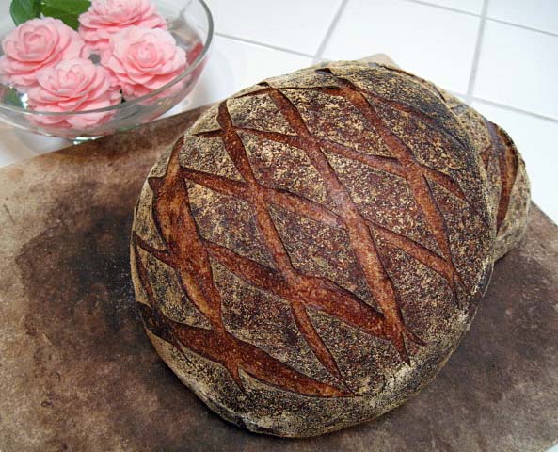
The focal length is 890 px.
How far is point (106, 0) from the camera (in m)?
0.773
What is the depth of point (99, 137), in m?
0.785
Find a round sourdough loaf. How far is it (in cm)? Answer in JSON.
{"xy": [314, 247], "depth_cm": 56.7}
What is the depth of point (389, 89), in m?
0.616
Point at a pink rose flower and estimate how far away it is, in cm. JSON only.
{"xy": [73, 94], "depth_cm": 72.1}
